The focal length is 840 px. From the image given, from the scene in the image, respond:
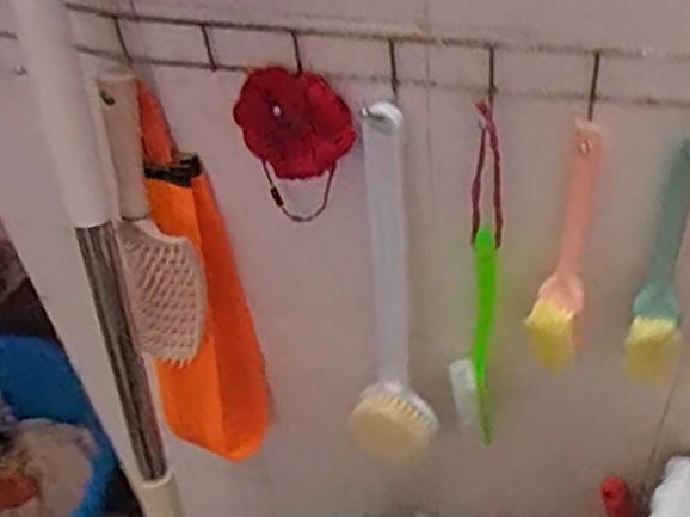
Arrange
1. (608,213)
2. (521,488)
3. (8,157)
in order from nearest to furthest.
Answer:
(608,213) < (8,157) < (521,488)

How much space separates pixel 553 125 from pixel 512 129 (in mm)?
26

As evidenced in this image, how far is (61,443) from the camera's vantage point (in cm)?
154.6

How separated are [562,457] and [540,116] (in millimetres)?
431

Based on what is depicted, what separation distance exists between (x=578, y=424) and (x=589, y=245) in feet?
0.888

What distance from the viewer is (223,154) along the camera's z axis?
0.709 meters

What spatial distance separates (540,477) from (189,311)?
0.415 m

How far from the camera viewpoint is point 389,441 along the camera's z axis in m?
0.770

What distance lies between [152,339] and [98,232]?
11.9 cm

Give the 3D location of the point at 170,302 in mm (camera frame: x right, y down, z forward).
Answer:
(-135, 34, 664)

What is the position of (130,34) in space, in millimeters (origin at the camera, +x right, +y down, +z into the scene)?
(-140, -148, 564)

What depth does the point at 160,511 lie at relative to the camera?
0.765m

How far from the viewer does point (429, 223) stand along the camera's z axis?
0.632 meters

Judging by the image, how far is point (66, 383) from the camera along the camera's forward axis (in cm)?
155.7

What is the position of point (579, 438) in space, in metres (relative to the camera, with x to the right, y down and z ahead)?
(0.233, 0.179, 0.821)

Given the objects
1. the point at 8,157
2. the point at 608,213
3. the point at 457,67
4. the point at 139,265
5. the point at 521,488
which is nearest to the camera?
the point at 457,67

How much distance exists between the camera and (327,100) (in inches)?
21.59

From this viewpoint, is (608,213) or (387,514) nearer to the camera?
(608,213)

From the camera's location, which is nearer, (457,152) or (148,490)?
(457,152)

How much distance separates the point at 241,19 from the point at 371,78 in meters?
0.097

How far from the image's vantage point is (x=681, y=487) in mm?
684

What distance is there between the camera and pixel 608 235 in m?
0.594

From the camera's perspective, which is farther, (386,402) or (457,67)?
(386,402)
